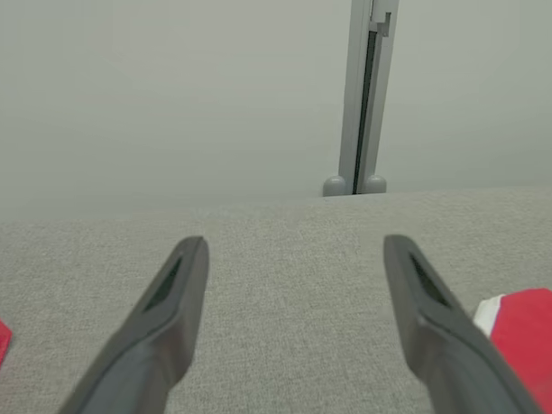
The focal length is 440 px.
Depth of pixel <514, 38> from the viewer (centimetres)?
Answer:
69.2 cm
Which is closer to where the photo was taken from, pixel <66, 106> or pixel <474, 341>?
Answer:
pixel <474, 341>
Measured from the camera, is pixel <179, 59> farther than pixel <349, 256>? Return a boolean.
Answer:
true
Give the depth of pixel <369, 315> relative to the camera. I need it in centimetres.
Answer:
27.0 cm
Quick one: depth of pixel <98, 155> (centimetres)?
Answer:
70.9 cm
